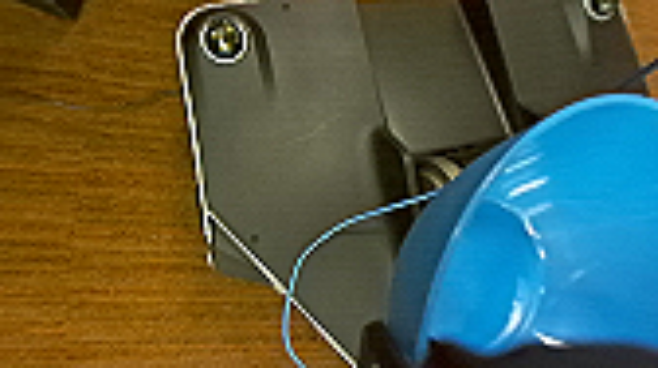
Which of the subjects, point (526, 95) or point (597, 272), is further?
point (526, 95)

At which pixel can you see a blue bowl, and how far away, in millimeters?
(550, 244), 184 millimeters

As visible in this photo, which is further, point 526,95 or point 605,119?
point 526,95

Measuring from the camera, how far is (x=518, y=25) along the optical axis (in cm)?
50.3

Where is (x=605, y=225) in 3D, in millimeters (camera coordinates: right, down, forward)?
(135, 20, 173)

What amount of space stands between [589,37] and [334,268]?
0.504 metres

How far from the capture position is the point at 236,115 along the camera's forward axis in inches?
16.26

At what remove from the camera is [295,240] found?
1.308 ft

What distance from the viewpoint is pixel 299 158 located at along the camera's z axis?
41.6cm

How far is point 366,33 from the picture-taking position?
19.69 inches

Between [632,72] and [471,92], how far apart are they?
9.89 inches

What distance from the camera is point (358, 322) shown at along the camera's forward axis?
0.393 metres

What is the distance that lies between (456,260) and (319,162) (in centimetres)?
26.1

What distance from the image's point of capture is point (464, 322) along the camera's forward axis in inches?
6.96

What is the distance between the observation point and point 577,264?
0.589 feet

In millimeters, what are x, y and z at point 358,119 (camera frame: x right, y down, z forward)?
(36, -79, 434)

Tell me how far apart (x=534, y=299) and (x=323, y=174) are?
0.268 m

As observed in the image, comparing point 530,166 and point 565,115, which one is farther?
point 530,166
